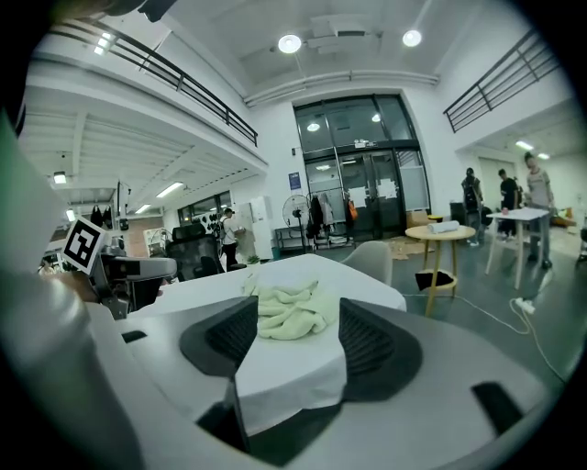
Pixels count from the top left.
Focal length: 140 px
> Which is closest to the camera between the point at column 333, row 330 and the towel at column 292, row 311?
The point at column 333, row 330
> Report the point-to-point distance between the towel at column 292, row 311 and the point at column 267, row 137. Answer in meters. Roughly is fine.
4.4m
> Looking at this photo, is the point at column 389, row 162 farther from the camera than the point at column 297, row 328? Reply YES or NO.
YES
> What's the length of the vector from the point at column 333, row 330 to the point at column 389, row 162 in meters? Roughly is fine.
4.3m
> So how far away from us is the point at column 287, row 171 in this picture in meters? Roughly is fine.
3.5m
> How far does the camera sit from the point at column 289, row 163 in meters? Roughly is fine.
3.5m
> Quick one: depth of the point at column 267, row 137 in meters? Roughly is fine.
3.5m
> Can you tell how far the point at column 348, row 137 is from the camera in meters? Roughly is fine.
3.3m
